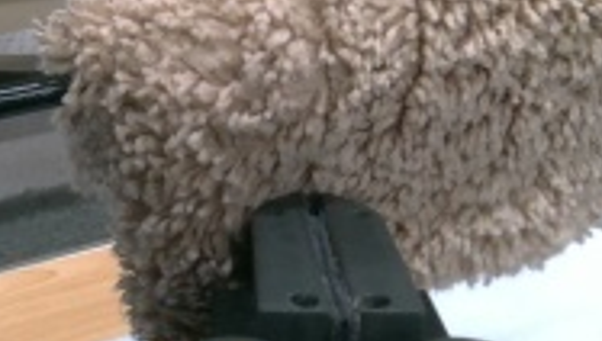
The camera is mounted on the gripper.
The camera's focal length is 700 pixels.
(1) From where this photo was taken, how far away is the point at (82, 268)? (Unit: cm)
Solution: Around 44.8 centimetres.
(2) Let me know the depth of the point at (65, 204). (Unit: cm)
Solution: Depth: 138.5 centimetres.
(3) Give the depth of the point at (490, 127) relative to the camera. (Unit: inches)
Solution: About 5.1 inches.
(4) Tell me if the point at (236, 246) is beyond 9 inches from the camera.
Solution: no
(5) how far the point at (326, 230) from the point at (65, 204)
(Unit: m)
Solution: Looks like 1.376 metres.
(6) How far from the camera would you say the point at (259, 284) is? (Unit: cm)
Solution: Roughly 8.2 centimetres.
